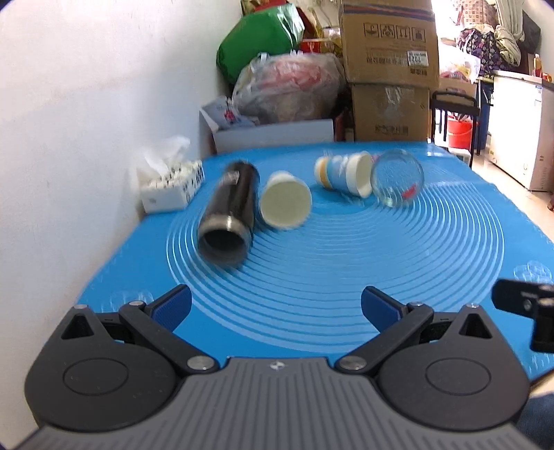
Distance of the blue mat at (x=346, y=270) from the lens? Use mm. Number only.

266

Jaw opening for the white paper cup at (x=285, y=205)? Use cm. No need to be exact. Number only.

7

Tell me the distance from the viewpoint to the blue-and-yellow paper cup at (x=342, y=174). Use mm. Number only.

383

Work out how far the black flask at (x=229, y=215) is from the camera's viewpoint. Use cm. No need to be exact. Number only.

28

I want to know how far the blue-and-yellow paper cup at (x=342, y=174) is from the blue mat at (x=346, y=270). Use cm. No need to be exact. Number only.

17

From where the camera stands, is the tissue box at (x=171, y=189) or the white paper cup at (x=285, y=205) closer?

white paper cup

